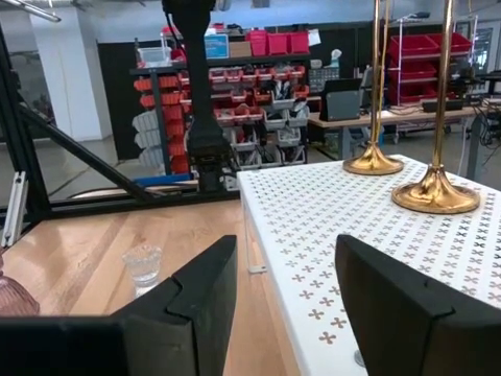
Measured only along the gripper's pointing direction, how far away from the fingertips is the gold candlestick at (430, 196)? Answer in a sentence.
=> Ignoring sideways offset, the gold candlestick at (430, 196) is ahead of the fingertips along the gripper's pointing direction by 6.0 in.
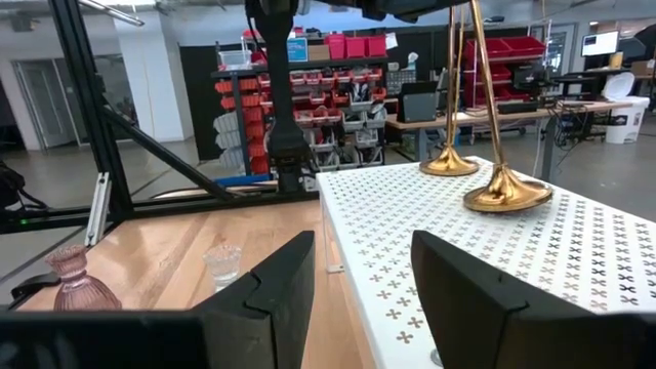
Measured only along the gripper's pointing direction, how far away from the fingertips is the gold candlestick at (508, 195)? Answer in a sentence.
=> Ignoring sideways offset, the gold candlestick at (508, 195) is ahead of the fingertips along the gripper's pointing direction by 6.0 in.
